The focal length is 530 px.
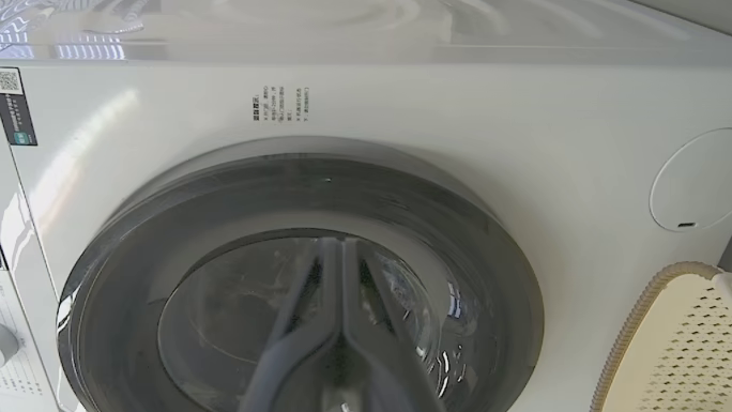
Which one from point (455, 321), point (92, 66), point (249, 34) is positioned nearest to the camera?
point (92, 66)

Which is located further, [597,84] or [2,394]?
[2,394]

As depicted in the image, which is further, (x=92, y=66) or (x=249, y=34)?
(x=249, y=34)

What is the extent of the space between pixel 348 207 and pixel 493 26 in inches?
9.46

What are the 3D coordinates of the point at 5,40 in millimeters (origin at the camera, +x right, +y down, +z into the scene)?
(-303, -139, 409)

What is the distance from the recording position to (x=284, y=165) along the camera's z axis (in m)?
0.388

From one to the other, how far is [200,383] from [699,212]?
1.724 ft

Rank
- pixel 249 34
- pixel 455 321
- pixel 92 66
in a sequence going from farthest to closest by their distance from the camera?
pixel 455 321 → pixel 249 34 → pixel 92 66

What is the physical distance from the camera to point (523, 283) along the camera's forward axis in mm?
471

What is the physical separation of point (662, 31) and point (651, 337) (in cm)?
29.5

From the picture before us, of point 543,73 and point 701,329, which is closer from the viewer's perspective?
point 543,73

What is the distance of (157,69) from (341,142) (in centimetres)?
15.2

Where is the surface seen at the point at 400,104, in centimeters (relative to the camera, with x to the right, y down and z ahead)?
(2.8, -8.0, 41.5)

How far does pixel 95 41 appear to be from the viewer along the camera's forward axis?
416 mm

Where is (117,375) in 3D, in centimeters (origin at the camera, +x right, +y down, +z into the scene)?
(-23.5, 16.0, 49.1)

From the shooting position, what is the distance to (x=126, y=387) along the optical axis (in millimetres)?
505

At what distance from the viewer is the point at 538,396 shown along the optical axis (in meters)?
0.635

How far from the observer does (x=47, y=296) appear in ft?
1.585

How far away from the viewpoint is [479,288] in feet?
1.575

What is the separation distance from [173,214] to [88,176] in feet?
0.291

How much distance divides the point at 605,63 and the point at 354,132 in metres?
0.204

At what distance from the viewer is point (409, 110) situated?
1.375 ft

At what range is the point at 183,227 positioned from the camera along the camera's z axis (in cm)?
41.4
